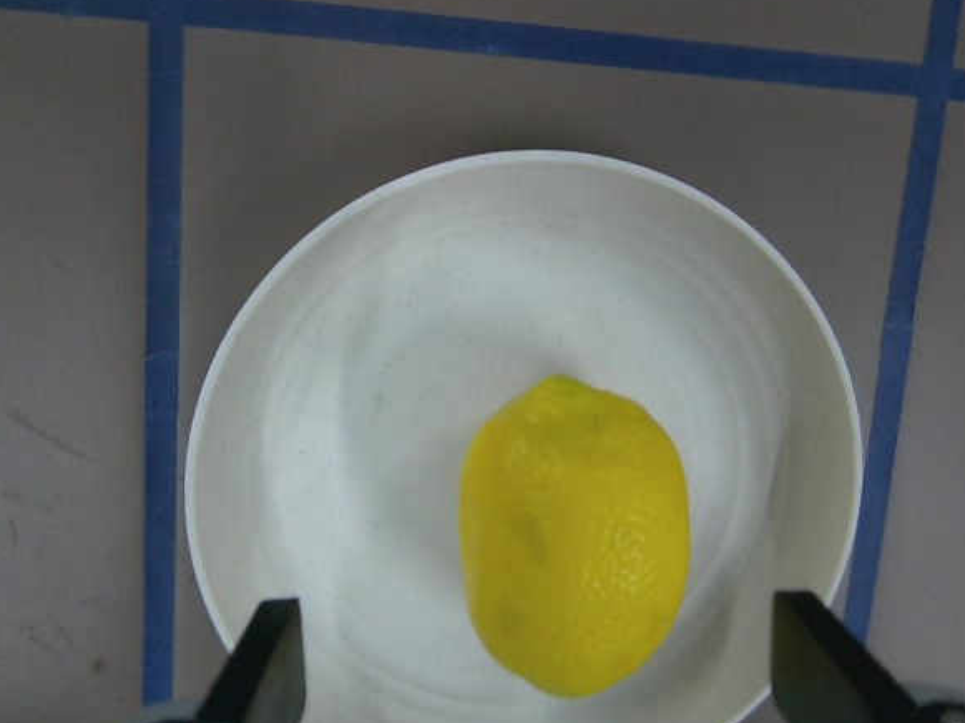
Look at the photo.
the lemon breadth: 0.06 m.
lens-to-bowl distance: 0.24 m.
distance from camera to the lemon: 0.19 m.
the lemon located at (573, 482) / the bowl located at (489, 275) distance: 0.08 m.
